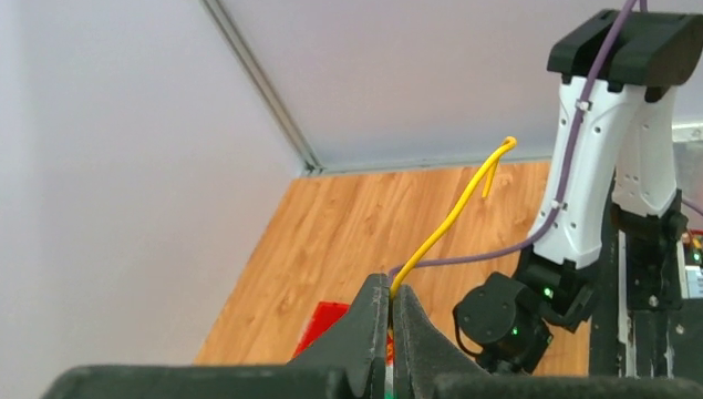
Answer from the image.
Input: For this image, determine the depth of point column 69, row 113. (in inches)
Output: 30in
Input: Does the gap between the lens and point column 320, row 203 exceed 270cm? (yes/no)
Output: no
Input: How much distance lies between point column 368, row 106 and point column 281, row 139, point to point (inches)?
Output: 10in
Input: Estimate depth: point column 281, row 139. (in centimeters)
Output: 119cm
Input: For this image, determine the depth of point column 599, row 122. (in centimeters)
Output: 41cm
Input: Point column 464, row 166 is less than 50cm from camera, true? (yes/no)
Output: no
